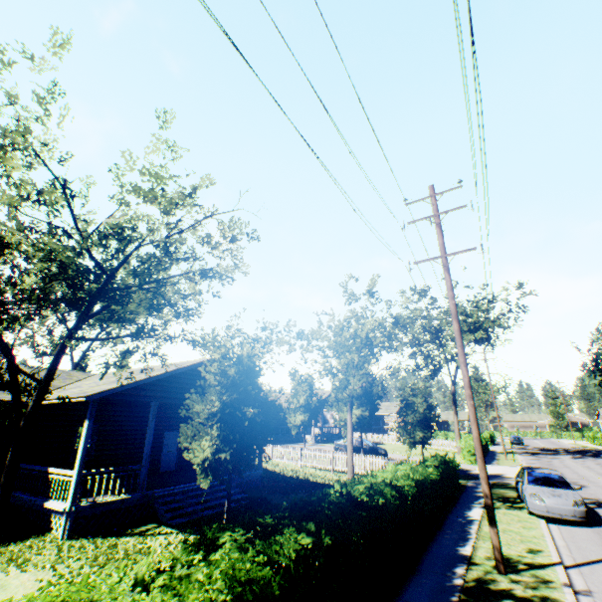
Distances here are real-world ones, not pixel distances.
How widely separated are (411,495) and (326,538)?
18.9 feet

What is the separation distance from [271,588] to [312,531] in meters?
2.12

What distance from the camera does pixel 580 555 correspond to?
924 centimetres

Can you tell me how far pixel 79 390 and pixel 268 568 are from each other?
1225 cm

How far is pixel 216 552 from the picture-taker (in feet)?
14.0

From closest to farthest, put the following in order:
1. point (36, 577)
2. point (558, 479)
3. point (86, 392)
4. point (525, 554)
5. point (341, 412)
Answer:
1. point (36, 577)
2. point (525, 554)
3. point (86, 392)
4. point (558, 479)
5. point (341, 412)

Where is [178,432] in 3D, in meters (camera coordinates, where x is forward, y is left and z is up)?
(19.78, 7.67, -8.28)

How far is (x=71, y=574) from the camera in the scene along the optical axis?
7.95m

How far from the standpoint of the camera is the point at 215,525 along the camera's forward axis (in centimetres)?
486

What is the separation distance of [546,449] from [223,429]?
58761mm

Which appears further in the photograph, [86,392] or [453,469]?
[453,469]

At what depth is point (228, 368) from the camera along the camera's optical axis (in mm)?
10140

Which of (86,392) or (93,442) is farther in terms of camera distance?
(93,442)

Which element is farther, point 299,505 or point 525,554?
point 525,554

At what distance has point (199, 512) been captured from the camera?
12.9 m

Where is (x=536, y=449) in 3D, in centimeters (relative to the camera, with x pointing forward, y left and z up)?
(4852, -3593, -2272)

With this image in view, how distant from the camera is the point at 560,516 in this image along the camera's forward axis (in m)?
12.0

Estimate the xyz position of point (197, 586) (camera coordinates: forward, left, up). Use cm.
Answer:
(342, 113, -312)

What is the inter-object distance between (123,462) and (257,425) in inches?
431

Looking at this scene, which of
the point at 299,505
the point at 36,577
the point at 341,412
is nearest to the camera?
the point at 299,505

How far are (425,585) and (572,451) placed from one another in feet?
176

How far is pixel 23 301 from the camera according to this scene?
7196 millimetres

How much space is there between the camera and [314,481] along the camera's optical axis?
66.1ft
